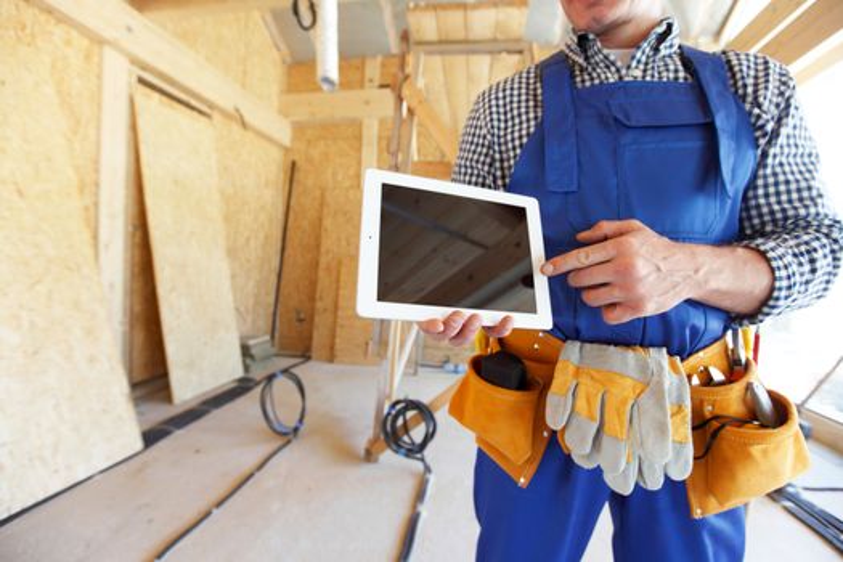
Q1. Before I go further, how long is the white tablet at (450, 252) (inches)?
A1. 10.8 in

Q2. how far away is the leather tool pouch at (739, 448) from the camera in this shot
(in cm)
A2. 61.4 cm

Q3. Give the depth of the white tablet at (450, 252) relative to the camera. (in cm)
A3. 68.4 cm

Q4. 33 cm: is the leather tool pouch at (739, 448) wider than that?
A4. no

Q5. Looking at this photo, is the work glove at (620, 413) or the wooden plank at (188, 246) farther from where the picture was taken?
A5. the wooden plank

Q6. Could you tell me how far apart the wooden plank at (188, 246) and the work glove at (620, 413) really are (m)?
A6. 2.531 m

